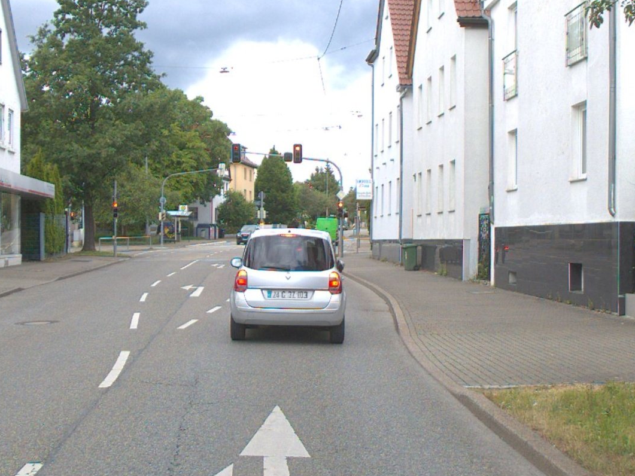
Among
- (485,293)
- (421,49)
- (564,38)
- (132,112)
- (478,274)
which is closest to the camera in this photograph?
(564,38)

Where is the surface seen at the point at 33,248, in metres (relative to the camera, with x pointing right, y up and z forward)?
(-13.18, -0.47, 44.48)

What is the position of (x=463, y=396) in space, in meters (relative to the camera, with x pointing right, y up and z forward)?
(1.40, -1.45, 9.34)

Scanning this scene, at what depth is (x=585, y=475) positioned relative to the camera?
6.01m

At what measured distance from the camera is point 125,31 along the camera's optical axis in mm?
58210

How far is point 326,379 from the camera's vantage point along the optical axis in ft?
34.0

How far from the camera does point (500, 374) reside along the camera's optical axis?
35.3 feet

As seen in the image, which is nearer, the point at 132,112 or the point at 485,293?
the point at 485,293

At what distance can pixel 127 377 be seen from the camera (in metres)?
10.1

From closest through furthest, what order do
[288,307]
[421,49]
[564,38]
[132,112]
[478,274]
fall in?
[288,307]
[564,38]
[478,274]
[421,49]
[132,112]

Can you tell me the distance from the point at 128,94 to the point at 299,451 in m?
58.9

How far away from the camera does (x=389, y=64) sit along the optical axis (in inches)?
1739

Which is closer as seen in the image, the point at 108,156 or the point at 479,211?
the point at 479,211

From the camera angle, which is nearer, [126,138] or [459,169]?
[459,169]

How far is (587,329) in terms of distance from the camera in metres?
15.0

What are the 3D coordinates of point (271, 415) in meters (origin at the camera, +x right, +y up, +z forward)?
(-0.39, -1.43, 8.17)

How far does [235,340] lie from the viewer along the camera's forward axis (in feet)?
44.3

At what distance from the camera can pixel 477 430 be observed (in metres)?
7.90

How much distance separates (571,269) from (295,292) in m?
8.25

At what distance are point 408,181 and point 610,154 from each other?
894 inches

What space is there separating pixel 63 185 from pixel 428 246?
84.7 ft

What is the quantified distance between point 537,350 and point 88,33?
165 feet

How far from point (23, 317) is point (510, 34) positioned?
13.4 meters
